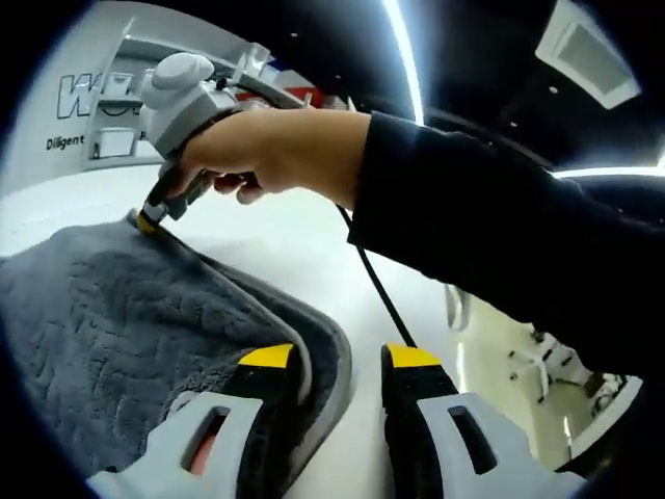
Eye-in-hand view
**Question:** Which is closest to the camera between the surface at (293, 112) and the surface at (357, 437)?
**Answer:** The surface at (357, 437) is closest.

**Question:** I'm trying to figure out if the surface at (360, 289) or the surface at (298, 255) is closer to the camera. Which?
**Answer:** The surface at (360, 289), I think.

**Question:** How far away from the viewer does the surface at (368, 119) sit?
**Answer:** The depth is 0.126 m.

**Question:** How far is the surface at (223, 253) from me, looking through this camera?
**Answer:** 0.239 m or so.

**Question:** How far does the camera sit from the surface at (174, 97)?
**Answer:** I'd estimate 0.099 m.

